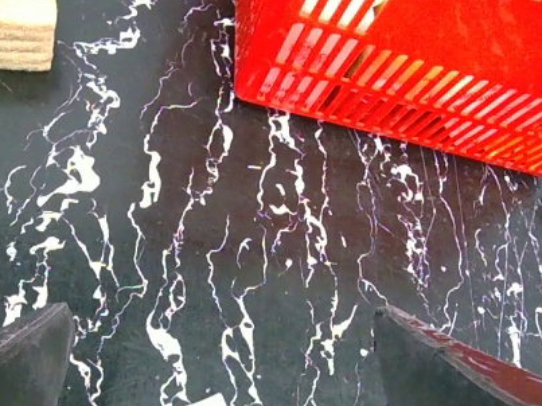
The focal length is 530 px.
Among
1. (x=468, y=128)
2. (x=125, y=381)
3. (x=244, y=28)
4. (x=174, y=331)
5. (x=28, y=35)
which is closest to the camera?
(x=125, y=381)

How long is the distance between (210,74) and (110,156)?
134 millimetres

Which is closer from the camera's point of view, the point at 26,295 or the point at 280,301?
the point at 26,295

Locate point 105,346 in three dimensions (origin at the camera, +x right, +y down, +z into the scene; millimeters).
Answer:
(-108, 94, 330)

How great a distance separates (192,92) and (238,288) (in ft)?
0.60

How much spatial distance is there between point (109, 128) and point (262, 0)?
0.15 meters

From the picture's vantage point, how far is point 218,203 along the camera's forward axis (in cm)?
41.9

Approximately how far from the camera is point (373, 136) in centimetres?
53.0

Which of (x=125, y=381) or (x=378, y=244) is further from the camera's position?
(x=378, y=244)

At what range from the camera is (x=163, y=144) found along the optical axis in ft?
1.40

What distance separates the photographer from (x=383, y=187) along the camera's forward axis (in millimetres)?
502

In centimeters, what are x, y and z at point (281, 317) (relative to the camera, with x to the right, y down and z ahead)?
(0.8, 8.7, 39.3)

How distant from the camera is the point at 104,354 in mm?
327

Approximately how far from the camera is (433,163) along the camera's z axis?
547 millimetres

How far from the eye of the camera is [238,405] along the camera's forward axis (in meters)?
0.35

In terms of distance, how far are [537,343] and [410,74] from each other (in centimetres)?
26.8

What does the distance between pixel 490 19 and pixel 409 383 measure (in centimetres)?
33.6

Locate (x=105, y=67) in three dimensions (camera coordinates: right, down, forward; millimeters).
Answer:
(-139, -113, 440)

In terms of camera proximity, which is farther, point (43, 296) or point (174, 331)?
point (174, 331)

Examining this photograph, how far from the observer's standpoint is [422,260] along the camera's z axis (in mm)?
478

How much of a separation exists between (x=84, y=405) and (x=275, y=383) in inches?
5.20

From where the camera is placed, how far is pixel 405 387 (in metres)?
0.12

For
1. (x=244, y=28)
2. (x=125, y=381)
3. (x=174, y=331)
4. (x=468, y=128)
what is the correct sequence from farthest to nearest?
(x=468, y=128), (x=244, y=28), (x=174, y=331), (x=125, y=381)
